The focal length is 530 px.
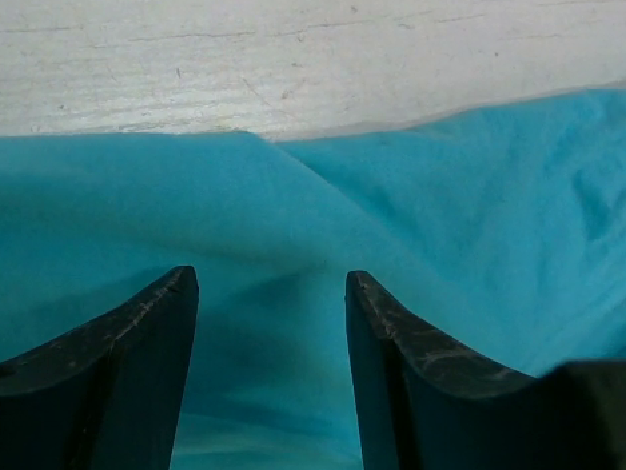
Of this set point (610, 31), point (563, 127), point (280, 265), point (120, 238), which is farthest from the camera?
point (610, 31)

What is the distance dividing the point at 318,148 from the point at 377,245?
3.9 centimetres

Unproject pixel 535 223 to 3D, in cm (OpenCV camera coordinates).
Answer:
(9.3, -0.5, 22.3)

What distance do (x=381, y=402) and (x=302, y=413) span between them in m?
0.094

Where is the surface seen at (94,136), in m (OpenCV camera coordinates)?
(-0.065, -0.029, 0.152)

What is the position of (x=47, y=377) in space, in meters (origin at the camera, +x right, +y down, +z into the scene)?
(-0.038, 0.020, 0.073)

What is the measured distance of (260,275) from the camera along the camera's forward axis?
17.3 centimetres

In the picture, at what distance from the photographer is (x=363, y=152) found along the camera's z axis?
7.27 inches

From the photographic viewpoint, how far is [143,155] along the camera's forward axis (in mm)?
152

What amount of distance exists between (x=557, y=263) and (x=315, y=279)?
0.115 m

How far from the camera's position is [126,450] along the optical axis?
0.090 m

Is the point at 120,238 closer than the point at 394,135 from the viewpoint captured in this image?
Yes

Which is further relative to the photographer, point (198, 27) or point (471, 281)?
point (471, 281)

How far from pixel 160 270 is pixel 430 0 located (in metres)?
0.145

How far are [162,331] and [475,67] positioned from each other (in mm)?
167

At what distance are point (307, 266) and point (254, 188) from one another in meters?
0.033

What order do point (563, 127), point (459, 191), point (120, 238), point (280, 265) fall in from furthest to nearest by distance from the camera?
point (563, 127) → point (459, 191) → point (280, 265) → point (120, 238)

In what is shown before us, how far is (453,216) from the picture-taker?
0.666 feet

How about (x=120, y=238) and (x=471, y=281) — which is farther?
(x=471, y=281)

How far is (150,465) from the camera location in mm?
105

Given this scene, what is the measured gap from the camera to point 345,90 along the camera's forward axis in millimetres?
191

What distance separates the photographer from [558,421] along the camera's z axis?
0.040m

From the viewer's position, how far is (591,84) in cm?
24.1
